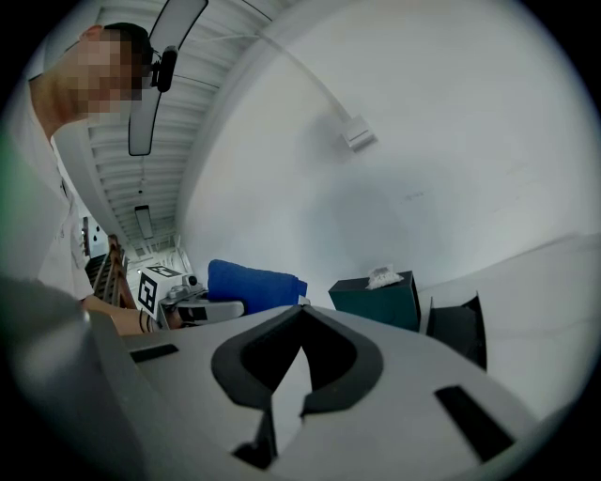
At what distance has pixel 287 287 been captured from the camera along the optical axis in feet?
0.70

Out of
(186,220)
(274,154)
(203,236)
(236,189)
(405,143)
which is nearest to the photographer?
(405,143)

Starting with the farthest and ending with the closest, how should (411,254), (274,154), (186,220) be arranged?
(186,220)
(274,154)
(411,254)

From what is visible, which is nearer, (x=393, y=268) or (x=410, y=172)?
(x=410, y=172)

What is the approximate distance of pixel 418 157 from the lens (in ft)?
1.06

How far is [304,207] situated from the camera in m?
0.59

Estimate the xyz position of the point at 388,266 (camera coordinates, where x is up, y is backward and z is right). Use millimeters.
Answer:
(-77, -345, 231)

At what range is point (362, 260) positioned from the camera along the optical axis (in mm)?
505

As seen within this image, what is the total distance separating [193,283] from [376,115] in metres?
0.69

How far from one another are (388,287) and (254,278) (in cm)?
29.6

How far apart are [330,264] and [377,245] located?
21.2 cm

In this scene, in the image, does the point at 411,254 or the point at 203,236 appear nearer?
the point at 411,254

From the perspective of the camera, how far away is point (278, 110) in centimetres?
53.5

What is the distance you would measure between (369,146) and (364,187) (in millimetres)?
141

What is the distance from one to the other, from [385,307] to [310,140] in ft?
2.04

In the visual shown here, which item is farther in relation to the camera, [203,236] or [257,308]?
[203,236]

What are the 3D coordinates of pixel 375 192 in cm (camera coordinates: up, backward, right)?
(15.0, -42.7, 24.0)

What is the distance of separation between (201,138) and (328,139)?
53.09 inches

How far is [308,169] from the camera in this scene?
538 millimetres

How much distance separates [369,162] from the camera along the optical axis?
0.41 m

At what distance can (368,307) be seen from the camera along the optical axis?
1.119 ft

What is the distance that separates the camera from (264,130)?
0.61 meters

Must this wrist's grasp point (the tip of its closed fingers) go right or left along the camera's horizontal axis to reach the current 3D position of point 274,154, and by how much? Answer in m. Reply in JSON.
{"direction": "left", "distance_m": 0.123}

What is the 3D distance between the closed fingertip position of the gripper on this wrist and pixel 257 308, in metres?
0.12

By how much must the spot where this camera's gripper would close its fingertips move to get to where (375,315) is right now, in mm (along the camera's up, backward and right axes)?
(-157, -226, 205)

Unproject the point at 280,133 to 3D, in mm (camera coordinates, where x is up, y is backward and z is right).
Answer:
(478, -565, -100)

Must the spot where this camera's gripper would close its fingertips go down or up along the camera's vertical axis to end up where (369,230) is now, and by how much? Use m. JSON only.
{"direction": "up", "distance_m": 0.078}
